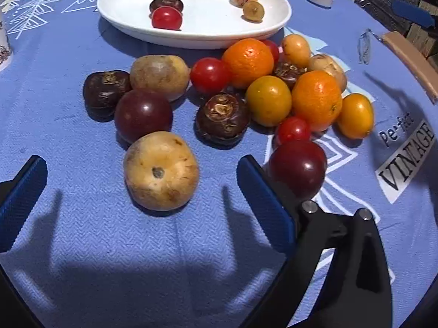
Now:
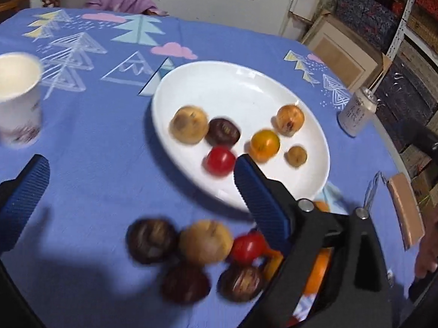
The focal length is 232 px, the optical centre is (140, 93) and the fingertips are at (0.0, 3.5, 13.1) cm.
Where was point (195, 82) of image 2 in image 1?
out of view
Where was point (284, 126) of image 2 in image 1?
out of view
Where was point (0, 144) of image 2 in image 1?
out of view
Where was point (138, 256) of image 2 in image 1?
[93, 99]
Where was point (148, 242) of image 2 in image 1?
[100, 84]
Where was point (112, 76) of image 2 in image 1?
[70, 8]
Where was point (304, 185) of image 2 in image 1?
[265, 27]
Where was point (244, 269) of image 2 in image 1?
[214, 95]
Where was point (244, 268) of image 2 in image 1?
[214, 94]
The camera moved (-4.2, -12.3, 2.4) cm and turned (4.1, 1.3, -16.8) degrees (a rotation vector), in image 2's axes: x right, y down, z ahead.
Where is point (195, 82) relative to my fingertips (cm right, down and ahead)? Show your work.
In image 1: out of view, so can't triangulate
Depth ≈ 33.7 cm
Right of the camera = (x - centre x) · depth / focal length = (195 - 140) · 33.7 / 232 = 8.0 cm
Down from the camera = (y - centre y) · depth / focal length = (82 - 93) · 33.7 / 232 = -1.6 cm
Offset = (right, down, depth) - fingertips = (8.0, -1.6, 33.7) - (0.0, 3.5, 13.1) = (8.0, -5.1, 20.6) cm
Between the fingers? no
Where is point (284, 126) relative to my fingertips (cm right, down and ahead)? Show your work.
In image 1: out of view, so can't triangulate
Depth ≈ 27.6 cm
Right of the camera ≈ 20.0 cm
Down from the camera ≈ 4.6 cm
Offset = (right, down, depth) - fingertips = (20.0, 4.6, 27.6) - (0.0, 3.5, 13.1) = (20.0, 1.1, 14.5) cm
Between the fingers? no
